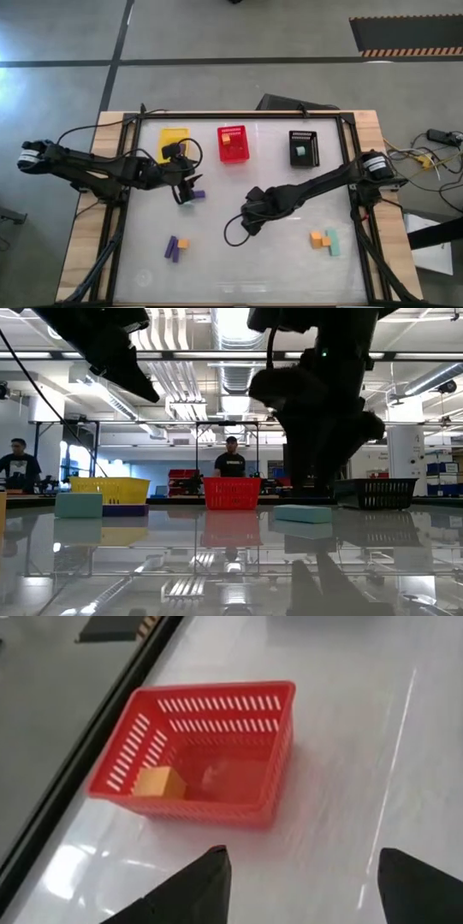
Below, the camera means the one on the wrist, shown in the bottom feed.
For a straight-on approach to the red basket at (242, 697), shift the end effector 0.034m left and 0.017m up.
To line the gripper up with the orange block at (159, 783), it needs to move 0.101m left.
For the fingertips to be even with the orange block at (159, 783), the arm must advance 0.213m.
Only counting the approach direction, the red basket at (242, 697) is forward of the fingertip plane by 0.237m.
